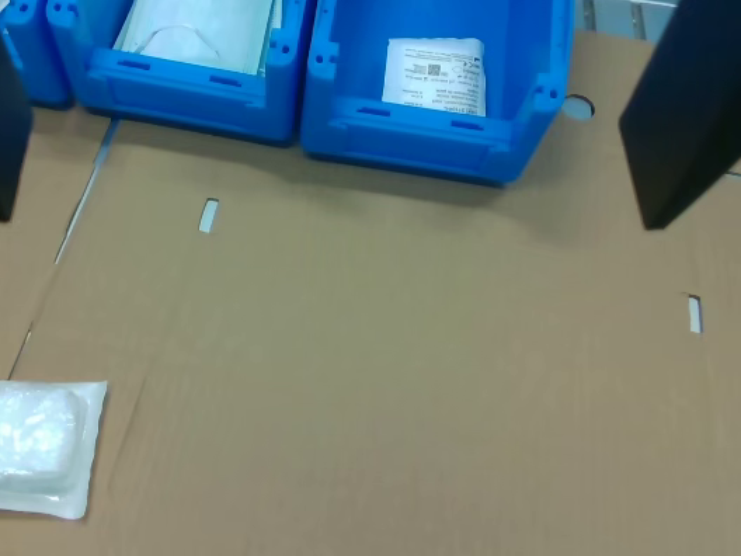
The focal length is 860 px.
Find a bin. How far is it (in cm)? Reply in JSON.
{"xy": [404, 141], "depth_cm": 55.8}
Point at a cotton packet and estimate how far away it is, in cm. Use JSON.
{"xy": [14, 442], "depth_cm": 44.5}
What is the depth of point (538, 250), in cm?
57.0
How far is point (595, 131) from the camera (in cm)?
63.2
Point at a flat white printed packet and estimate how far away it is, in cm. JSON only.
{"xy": [437, 75], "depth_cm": 60.2}
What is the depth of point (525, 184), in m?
0.60
